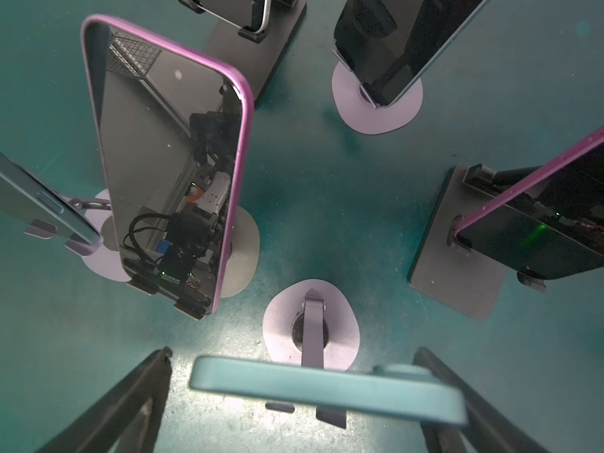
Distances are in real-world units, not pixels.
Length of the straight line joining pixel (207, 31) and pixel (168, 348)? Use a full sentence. Measured in 3D, the distance from pixel (207, 31) to pixel (168, 348) is 293mm.
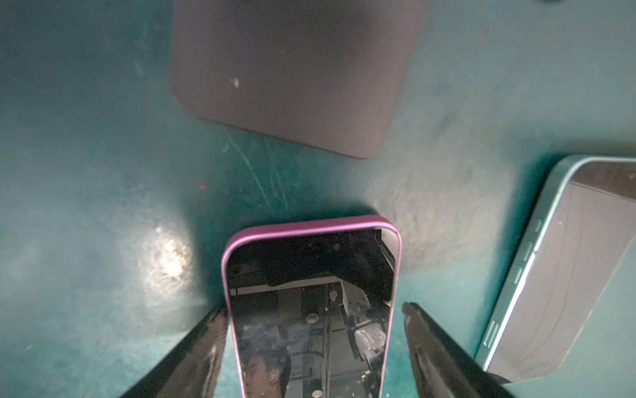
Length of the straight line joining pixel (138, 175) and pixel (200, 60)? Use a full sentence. Measured in 3D, the distance from pixel (138, 175) to pixel (200, 60) is 42mm.
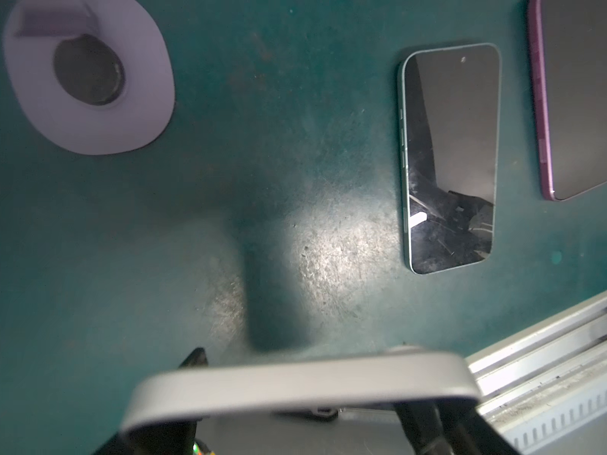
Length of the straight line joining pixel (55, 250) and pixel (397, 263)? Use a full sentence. Measured in 3D, the distance from pixel (55, 250) to pixel (397, 263) is 232mm.
